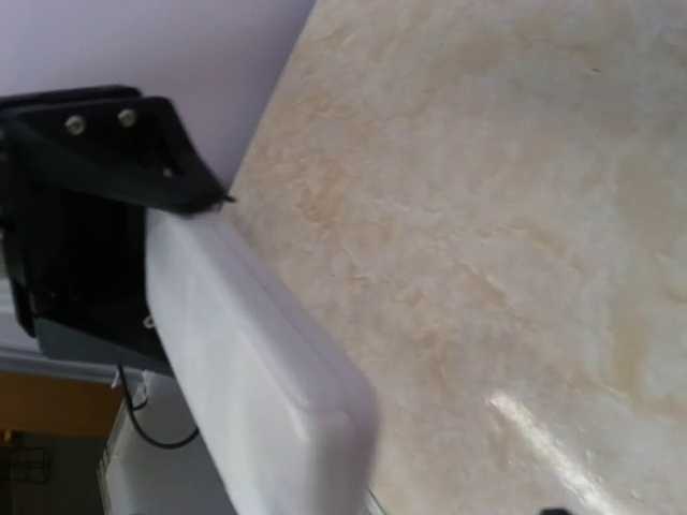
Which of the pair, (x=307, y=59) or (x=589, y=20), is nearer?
(x=589, y=20)

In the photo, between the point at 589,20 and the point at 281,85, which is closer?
the point at 589,20

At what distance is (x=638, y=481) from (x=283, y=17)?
0.657 meters

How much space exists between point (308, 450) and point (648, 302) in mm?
260

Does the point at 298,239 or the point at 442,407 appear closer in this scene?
the point at 442,407

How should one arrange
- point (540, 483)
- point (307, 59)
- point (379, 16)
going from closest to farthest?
point (540, 483)
point (379, 16)
point (307, 59)

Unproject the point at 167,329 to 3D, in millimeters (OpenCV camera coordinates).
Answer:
(-50, 21, 158)

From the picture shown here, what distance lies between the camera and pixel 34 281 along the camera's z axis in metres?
0.194

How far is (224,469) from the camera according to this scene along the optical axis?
118 mm

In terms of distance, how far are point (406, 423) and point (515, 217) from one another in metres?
0.171

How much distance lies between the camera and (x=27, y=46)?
57.1 centimetres

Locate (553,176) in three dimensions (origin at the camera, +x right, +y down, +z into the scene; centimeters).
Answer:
(14.0, -5.3, 34.1)

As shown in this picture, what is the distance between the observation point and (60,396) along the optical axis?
5.240 ft

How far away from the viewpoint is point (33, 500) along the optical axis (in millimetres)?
4708

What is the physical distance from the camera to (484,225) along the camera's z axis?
38.0 centimetres

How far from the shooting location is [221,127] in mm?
731

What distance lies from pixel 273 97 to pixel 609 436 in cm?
56.6

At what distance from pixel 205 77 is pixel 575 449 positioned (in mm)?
612

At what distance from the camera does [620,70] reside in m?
0.313

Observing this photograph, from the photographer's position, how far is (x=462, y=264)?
1.277ft

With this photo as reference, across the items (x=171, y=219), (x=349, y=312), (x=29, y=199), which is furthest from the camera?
(x=349, y=312)

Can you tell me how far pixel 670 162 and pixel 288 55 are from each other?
1.814 ft

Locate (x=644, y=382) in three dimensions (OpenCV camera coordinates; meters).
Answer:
(0.165, 0.067, 0.268)
